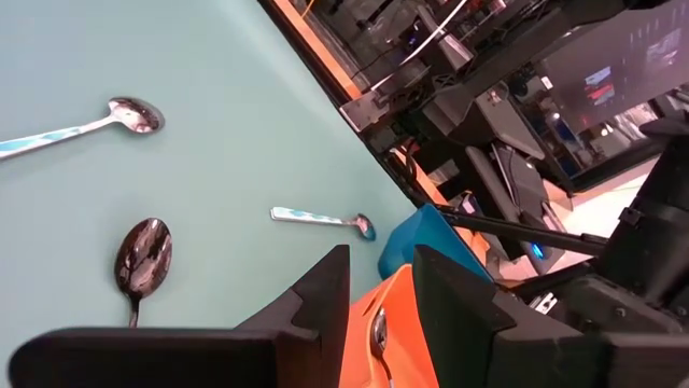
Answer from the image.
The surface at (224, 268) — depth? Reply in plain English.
Looks like 29.7 cm.
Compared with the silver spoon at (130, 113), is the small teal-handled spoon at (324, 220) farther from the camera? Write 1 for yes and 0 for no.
1
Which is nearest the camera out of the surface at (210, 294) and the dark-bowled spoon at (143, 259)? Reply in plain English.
I'd say the dark-bowled spoon at (143, 259).
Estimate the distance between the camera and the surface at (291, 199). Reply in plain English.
It's 39.4 cm away.
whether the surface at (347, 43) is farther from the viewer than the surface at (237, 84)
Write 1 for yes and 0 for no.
1
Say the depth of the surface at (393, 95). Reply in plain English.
Close to 57.4 cm.
